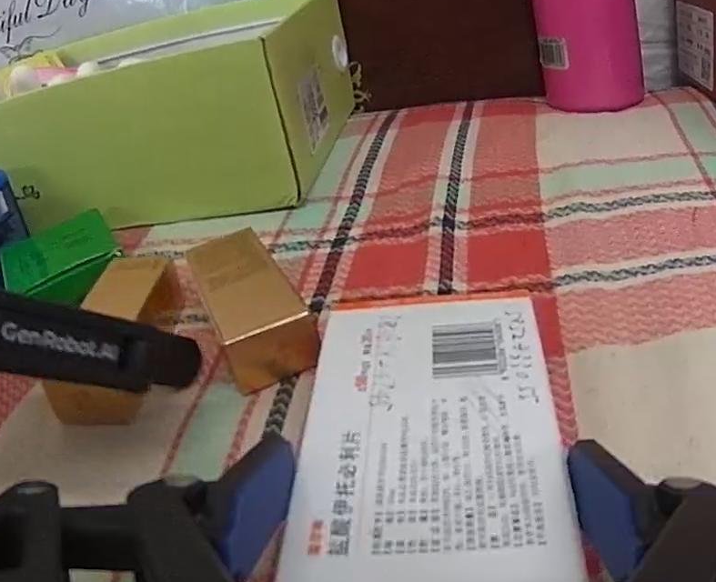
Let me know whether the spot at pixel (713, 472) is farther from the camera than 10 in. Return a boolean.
False
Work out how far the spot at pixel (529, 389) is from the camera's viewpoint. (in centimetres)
14.4 cm
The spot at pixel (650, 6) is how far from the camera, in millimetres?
417 mm
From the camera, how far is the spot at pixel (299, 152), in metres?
0.337 m
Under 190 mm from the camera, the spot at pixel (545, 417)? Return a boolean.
True
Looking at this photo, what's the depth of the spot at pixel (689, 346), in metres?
0.201 m
